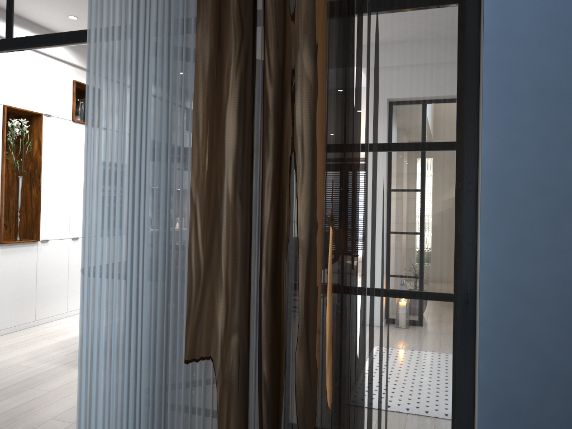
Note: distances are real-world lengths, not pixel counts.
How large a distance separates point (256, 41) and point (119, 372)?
124 centimetres

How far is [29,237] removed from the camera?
559 centimetres

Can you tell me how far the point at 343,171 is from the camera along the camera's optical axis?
1.54 meters

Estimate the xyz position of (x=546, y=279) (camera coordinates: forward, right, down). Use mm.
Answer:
(1690, 887, 266)

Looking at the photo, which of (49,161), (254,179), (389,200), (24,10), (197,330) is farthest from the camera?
(49,161)

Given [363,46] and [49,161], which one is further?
[49,161]

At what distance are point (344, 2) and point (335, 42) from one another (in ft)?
0.41

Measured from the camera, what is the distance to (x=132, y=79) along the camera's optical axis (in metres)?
1.76

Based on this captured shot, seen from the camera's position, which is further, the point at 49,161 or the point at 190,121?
the point at 49,161

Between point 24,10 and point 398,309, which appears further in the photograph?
point 24,10

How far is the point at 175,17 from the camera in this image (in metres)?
1.73

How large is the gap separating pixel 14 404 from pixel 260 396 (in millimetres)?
2736

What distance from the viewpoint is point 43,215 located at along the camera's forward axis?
5638 mm

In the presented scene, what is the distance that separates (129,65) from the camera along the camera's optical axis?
5.85 ft

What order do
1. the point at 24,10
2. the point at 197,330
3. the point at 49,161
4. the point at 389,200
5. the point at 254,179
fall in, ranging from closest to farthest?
the point at 197,330
the point at 254,179
the point at 389,200
the point at 24,10
the point at 49,161

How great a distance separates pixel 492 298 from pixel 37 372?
374cm

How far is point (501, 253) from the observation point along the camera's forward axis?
1734mm

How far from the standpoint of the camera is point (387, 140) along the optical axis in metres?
1.75

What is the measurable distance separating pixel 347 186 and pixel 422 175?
35 cm

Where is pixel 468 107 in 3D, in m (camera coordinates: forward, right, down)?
(1.66, 0.61, -0.31)

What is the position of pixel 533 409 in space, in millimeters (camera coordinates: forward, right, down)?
(1694, 847, 710)

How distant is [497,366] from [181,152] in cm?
133

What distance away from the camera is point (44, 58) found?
5627mm
